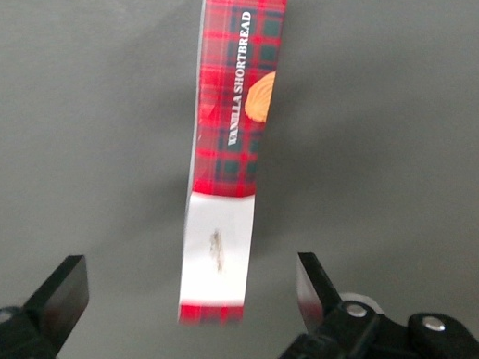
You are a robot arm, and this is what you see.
Query: What vertical correction in the tool frame aligns the tool tip with the red cookie box at (232, 137)? Measure in mm.
Result: 49 mm up
Query: Find the distance between the red cookie box at (232, 137) and the camera. Measure in mm.
Result: 192 mm
Query: I need to line up with the red cookie box at (232, 137). How far sideways? Measure in mm.
Result: 21 mm right
